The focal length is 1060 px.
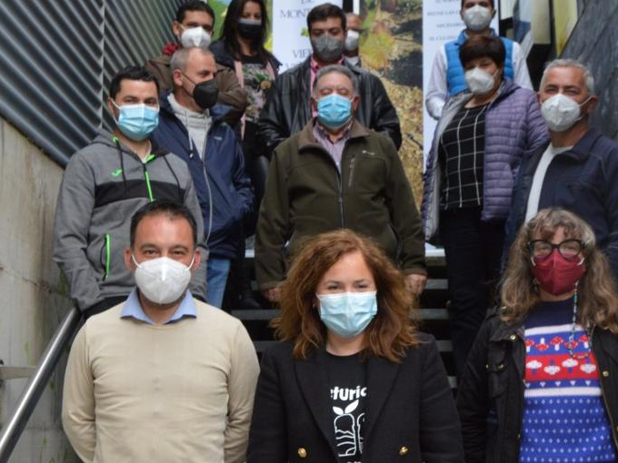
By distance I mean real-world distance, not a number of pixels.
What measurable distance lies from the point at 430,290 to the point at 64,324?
250 cm

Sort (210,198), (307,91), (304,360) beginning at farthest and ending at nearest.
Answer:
(307,91)
(210,198)
(304,360)

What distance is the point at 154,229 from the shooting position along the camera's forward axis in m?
2.89

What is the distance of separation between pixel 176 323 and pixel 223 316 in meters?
0.14

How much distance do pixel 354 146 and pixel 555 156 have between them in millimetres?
891

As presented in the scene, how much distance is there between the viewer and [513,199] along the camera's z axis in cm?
397

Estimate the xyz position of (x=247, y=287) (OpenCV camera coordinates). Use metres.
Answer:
(-0.30, 0.27, 5.13)

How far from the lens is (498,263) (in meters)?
4.41

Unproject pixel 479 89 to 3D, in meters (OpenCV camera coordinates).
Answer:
(0.73, -0.61, 4.57)

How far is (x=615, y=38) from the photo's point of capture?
5.28m

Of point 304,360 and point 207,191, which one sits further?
point 207,191

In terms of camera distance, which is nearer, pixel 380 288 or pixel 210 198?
pixel 380 288

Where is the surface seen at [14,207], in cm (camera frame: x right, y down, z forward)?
(-103, -8, 371)

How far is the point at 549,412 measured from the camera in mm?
2695

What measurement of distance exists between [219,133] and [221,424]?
2132 mm

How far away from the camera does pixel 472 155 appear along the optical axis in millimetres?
4450

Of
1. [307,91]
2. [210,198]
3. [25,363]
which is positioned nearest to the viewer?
[25,363]

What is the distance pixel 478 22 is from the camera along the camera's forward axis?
5.83 metres

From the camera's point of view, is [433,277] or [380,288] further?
[433,277]

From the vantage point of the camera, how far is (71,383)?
9.25 feet

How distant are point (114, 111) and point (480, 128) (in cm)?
154

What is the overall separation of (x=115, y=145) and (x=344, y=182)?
3.07 ft

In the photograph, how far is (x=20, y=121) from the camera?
3.81 meters
